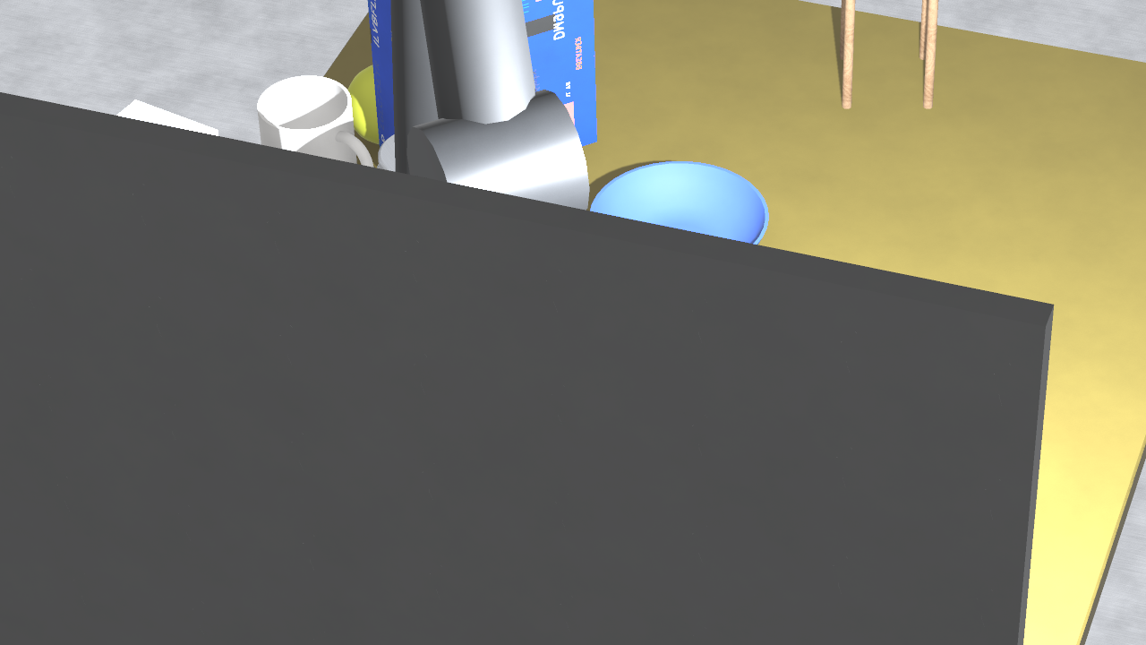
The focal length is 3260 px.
i need the depth for the point at x=590, y=131
Report lengths in feet. No need to be exact. 9 ft
Need the farther of the point at x=688, y=202 and the point at x=308, y=528 from the camera. The point at x=688, y=202
Looking at this photo, what's the depth of the point at x=767, y=209? Report lengths in feet. No need to be exact. 9 ft
what's the gap in depth from the point at x=477, y=227 to the point at x=305, y=142
Report lengths in feet. No need to be exact. 3 ft
